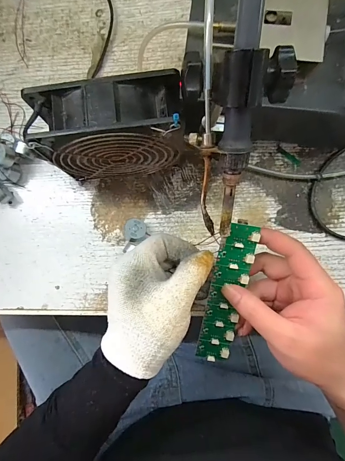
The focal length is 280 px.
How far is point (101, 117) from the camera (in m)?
0.23
